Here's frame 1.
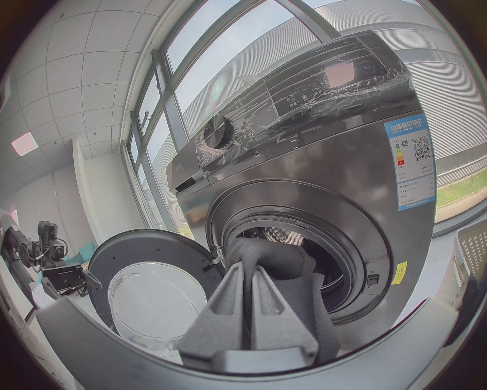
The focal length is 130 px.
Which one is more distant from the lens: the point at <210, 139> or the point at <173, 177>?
The point at <173, 177>.
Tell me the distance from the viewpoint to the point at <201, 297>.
319 mm.
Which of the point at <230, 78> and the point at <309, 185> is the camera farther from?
The point at <230, 78>.
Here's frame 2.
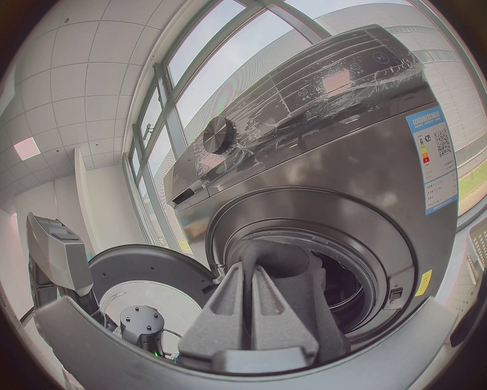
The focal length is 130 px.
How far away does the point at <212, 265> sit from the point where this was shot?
338 mm.
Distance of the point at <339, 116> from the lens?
103 mm.
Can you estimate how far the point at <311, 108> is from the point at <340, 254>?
183 mm.
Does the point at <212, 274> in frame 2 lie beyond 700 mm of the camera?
No.
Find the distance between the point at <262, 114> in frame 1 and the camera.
166 mm.
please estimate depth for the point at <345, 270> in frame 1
173 mm.
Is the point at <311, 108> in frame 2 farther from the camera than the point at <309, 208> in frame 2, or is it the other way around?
The point at <309, 208> in frame 2.
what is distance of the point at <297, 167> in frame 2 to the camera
147 mm.
